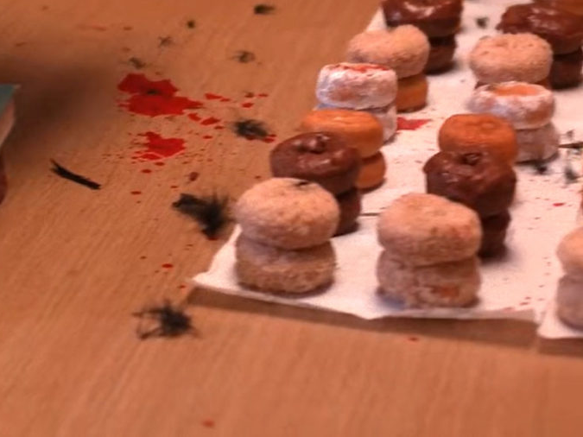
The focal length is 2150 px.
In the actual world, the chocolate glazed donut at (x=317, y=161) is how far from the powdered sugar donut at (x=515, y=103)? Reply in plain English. Straight-line distance, the chocolate glazed donut at (x=317, y=161) to the powdered sugar donut at (x=515, y=103): 0.25 metres.
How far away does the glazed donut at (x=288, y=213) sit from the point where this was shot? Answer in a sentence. The camera is separated from the glazed donut at (x=288, y=213) by 1.80 metres.
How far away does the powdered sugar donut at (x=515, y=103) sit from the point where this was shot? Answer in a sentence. Measured from the camera, the powdered sugar donut at (x=515, y=103) is 2.03 metres away.
